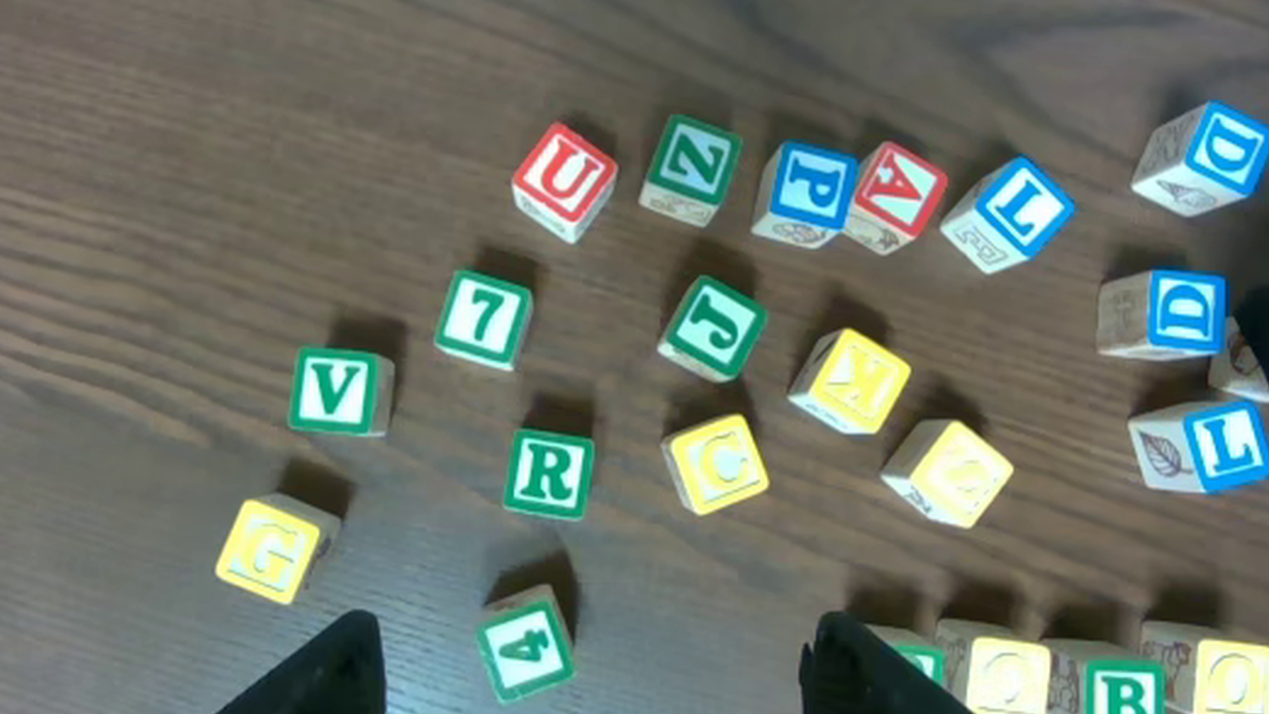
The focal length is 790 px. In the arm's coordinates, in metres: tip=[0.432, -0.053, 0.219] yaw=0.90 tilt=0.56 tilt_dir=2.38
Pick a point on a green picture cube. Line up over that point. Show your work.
Green picture cube: pixel (546, 473)
Where the gripper would land: (553, 524)
Gap right in the image ≈ -0.003 m
Gap up in the image ≈ 0.018 m
Image right, in the arm's axes = (cos(yaw), sin(yaw)) = (cos(0.90), sin(0.90)) = (0.622, 0.783)
Image up, in the arm's axes = (-sin(yaw), cos(yaw)) = (-0.783, 0.622)
Move = gap right × image right + gap up × image up = -0.003 × (0.622, 0.783) + 0.018 × (-0.783, 0.622) = (-0.016, 0.009) m
Target = tip + move = (0.432, -0.053) + (-0.016, 0.009) = (0.416, -0.044) m
Distance to move = √((-0.016)² + 0.009²) = 0.018 m
Already lined up (within 0.02 m)? 0.018 < 0.02, so yes
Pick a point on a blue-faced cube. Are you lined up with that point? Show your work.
Blue-faced cube: pixel (1206, 149)
Where the gripper would land: (553, 524)
Gap right in the image ≈ 0.255 m
Gap up in the image ≈ 0.147 m
Image right, in the arm's axes = (cos(yaw), sin(yaw)) = (cos(0.90), sin(0.90)) = (0.622, 0.783)
Image up, in the arm's axes = (-sin(yaw), cos(yaw)) = (-0.783, 0.622)
Move = gap right × image right + gap up × image up = 0.255 × (0.622, 0.783) + 0.147 × (-0.783, 0.622) = (0.044, 0.291) m
Target = tip + move = (0.432, -0.053) + (0.044, 0.291) = (0.476, 0.238) m
Distance to move = √(0.044² + 0.291²) = 0.294 m
Lined up (within 0.02 m)? 0.294 ≥ 0.02, so no
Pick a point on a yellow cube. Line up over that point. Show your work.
Yellow cube: pixel (710, 452)
Where the gripper would land: (553, 524)
Gap right in the image ≈ 0.056 m
Gap up in the image ≈ 0.027 m
Image right, in the arm's axes = (cos(yaw), sin(yaw)) = (cos(0.90), sin(0.90)) = (0.622, 0.783)
Image up, in the arm's axes = (-sin(yaw), cos(yaw)) = (-0.783, 0.622)
Move = gap right × image right + gap up × image up = 0.056 × (0.622, 0.783) + 0.027 × (-0.783, 0.622) = (0.014, 0.061) m
Target = tip + move = (0.432, -0.053) + (0.014, 0.061) = (0.446, 0.008) m
Distance to move = √(0.014² + 0.061²) = 0.063 m
Already lined up (within 0.02 m)? 0.063 ≥ 0.02, so no
